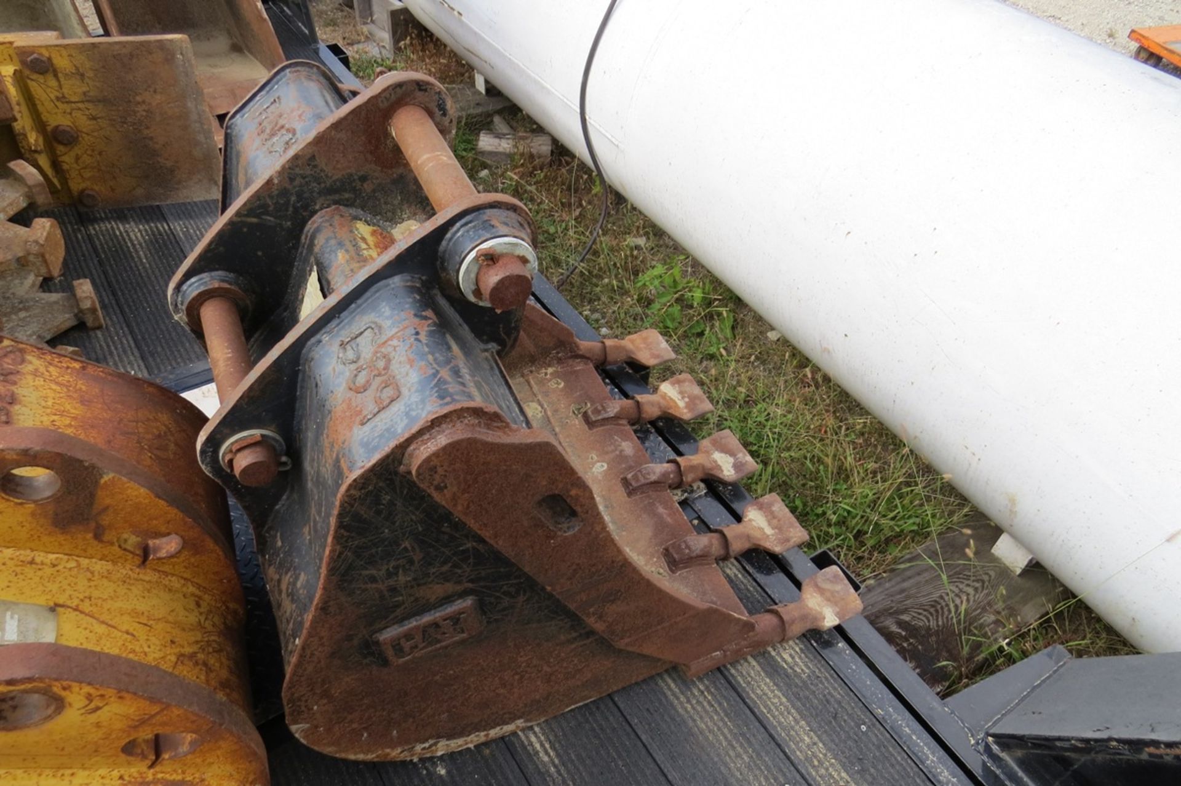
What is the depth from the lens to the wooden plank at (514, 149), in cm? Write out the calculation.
Edges: (476, 147), (552, 150)
Physical size parallel to the image plane ≈ 32.8 cm
Size in pixels = sqrt((552 - 476)^2 + (150 - 147)^2) = 76 px
Focal length ≈ 850 px
Distance = focal length * physical size / size in pixels = 850 * 32.8 / 76 = 366.8 cm
